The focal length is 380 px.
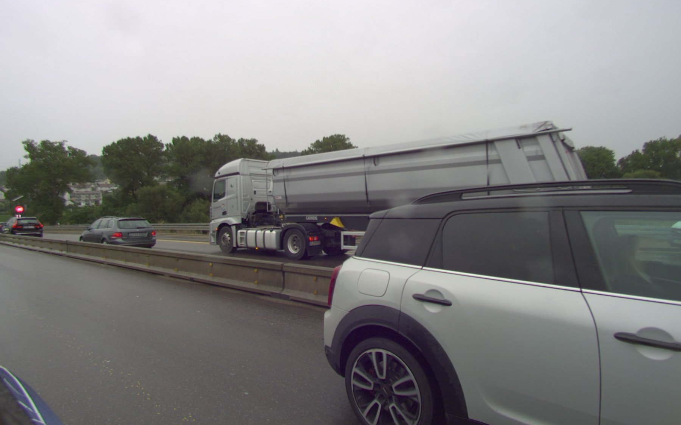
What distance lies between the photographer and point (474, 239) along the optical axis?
2250mm

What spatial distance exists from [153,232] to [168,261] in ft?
18.3

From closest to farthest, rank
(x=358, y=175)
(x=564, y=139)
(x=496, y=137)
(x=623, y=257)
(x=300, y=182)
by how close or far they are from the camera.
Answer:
1. (x=623, y=257)
2. (x=564, y=139)
3. (x=496, y=137)
4. (x=358, y=175)
5. (x=300, y=182)

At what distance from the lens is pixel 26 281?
8635 millimetres

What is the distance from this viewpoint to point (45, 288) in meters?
7.67

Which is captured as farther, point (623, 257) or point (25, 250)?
point (25, 250)

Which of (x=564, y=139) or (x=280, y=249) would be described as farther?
(x=280, y=249)

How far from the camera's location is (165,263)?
915 centimetres

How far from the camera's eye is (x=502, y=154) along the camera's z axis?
26.8 feet

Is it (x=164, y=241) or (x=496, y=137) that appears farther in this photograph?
(x=164, y=241)

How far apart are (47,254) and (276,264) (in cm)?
1047

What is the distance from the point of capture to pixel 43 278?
9151 millimetres

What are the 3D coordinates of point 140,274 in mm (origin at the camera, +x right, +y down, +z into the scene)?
(-5106, 1545, 9528)

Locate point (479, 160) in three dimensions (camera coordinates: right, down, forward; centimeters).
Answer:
(317, -115, 871)

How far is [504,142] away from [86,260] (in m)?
13.0

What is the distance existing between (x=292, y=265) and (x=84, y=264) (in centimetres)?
663

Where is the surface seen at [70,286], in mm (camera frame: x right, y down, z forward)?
(-5777, 1553, 7919)

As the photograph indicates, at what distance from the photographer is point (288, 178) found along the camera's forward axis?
40.0 feet

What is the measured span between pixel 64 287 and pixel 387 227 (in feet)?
26.8

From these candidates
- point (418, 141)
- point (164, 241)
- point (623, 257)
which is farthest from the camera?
point (164, 241)

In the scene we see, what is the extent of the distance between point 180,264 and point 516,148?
780cm

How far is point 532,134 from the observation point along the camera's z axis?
7727 mm

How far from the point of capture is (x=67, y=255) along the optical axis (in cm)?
1365
